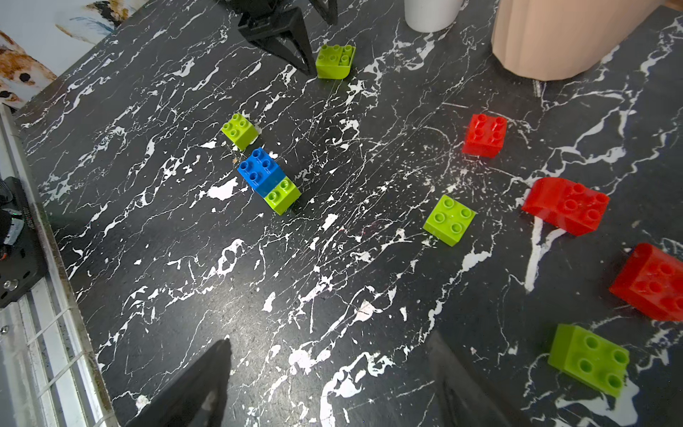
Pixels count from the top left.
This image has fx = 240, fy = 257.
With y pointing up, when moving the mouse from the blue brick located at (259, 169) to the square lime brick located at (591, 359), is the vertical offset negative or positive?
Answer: Negative.
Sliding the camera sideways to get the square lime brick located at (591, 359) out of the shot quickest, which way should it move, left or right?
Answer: Left.
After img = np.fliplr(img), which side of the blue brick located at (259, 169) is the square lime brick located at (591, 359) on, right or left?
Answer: Left.
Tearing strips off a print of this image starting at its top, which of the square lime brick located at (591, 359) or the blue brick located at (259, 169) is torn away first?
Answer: The blue brick.
